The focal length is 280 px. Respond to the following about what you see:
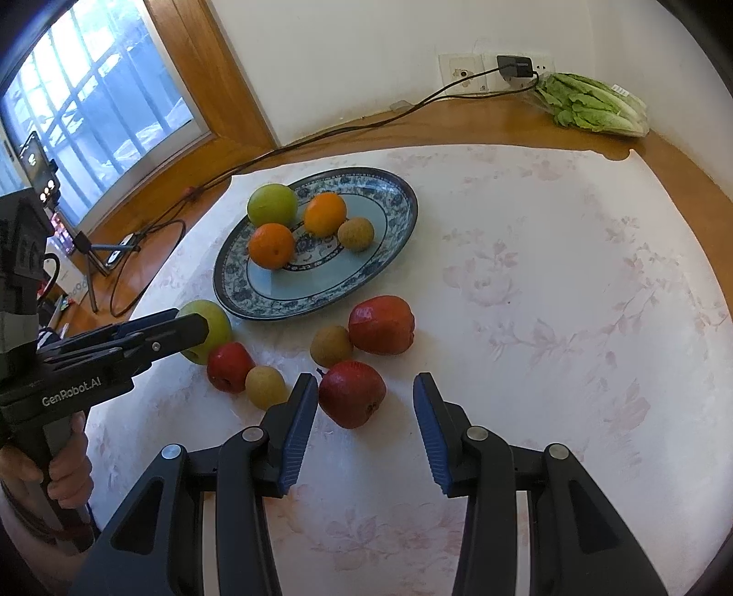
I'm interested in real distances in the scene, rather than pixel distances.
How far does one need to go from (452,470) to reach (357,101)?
21.06 inches

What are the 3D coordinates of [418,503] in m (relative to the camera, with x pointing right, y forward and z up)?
(0.023, 0.105, -0.089)

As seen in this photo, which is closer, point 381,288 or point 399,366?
point 399,366

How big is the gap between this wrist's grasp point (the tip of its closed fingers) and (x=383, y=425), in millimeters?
22

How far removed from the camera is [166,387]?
0.595 feet

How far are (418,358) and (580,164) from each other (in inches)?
10.45

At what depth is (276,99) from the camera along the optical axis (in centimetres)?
37.5

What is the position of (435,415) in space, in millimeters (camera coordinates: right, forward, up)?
(22, 84, -34)

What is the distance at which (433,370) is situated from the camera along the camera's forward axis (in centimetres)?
14.1

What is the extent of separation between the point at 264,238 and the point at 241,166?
0.361 m

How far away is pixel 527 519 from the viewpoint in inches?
3.43

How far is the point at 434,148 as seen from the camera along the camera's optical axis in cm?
27.8

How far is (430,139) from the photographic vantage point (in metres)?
0.310

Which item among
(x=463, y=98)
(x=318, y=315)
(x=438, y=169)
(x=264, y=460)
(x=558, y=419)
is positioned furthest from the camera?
(x=463, y=98)

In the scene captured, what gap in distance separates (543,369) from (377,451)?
93 mm

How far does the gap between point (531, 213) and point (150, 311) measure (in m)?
0.385

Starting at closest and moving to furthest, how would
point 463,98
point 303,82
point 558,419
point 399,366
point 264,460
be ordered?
1. point 264,460
2. point 558,419
3. point 399,366
4. point 303,82
5. point 463,98

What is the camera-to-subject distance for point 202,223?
1.080 feet

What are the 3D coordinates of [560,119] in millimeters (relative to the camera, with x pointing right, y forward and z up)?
(280, 270, 273)

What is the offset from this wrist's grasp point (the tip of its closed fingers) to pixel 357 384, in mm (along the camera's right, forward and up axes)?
(-5, -15, 5)

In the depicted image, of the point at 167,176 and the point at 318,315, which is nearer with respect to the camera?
the point at 318,315

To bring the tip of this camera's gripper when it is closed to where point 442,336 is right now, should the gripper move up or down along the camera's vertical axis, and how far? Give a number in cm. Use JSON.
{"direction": "up", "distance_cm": 2.1}

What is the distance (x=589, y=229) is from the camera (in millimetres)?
157

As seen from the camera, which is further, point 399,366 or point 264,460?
point 399,366

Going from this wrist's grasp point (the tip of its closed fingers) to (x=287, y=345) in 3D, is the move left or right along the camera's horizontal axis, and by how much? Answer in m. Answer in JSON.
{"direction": "left", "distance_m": 0.052}

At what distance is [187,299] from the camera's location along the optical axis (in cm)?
23.7

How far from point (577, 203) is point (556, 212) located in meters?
0.030
